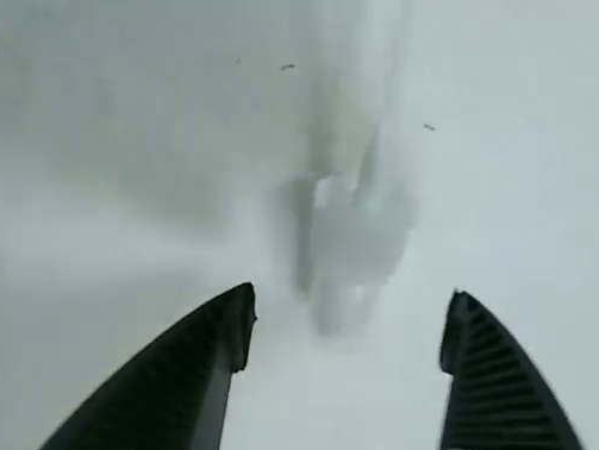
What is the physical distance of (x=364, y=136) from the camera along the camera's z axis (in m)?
0.14

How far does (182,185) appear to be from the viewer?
0.14 meters

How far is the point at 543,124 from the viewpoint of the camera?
0.450 feet

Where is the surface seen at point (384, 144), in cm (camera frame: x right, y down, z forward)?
(2.1, -2.0, 13.6)

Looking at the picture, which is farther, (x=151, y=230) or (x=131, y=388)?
(x=151, y=230)

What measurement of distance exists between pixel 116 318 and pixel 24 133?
0.05 meters

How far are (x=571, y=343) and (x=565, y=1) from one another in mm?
96

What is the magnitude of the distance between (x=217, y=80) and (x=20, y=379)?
0.333ft

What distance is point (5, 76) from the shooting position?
0.407 feet

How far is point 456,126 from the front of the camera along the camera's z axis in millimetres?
135

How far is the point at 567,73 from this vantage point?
13.3cm

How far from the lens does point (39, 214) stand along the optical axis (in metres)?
0.14

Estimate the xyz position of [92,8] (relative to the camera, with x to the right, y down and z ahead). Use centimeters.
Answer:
(-4.5, -4.7, 12.1)

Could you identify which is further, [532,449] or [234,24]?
[234,24]

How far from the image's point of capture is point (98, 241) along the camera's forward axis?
14.0cm

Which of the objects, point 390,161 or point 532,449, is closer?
point 532,449

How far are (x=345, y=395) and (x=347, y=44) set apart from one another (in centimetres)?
10.1

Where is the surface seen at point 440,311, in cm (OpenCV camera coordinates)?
(4.1, 2.5, 15.4)

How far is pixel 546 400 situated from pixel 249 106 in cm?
8.9

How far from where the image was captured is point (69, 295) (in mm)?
144
